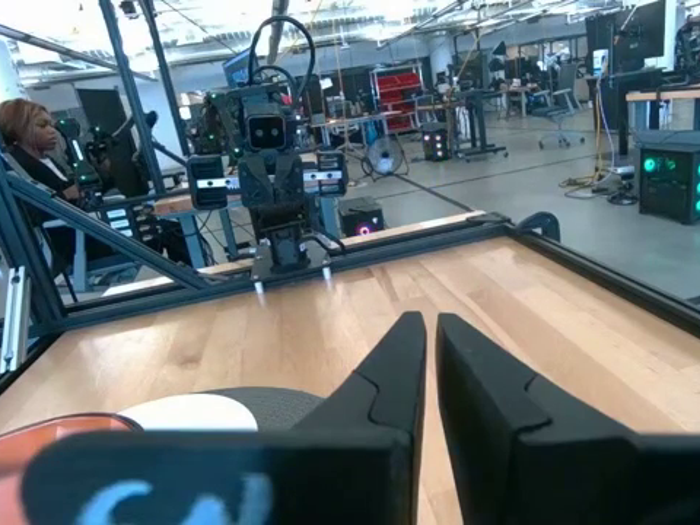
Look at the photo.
Point (533,331) or point (318,234): which one is nearer the camera? Tell me briefly.
Between point (533,331) and point (318,234), the one more in the foreground is point (533,331).
I'm trying to tell which is farther from the camera, point (18,172) or point (255,153). Tell me briefly.
Between point (18,172) and point (255,153), the object deeper in the scene is point (18,172).
What's the z-distance of point (308,474) from the camera? Tell me briefly.
Relative to the camera, point (308,474) sits at a depth of 0.035 meters.
How far back from the lens is point (518,25)? Tell me briefly.
Point (518,25) sits 4.696 meters from the camera.
Where along the depth axis is point (168,374), counting from the camera? Tell me briefly.
The distance between the lens and point (168,374) is 0.569 meters.
